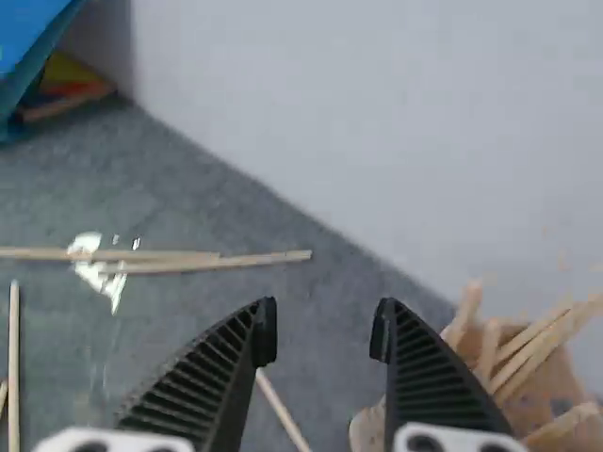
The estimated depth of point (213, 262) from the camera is 400 millimeters.
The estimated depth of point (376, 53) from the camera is 315 millimeters.
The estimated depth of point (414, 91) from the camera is 316 millimeters.
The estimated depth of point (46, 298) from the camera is 348 millimeters.
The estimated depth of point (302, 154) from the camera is 412 millimeters.
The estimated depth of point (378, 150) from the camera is 362 millimeters.
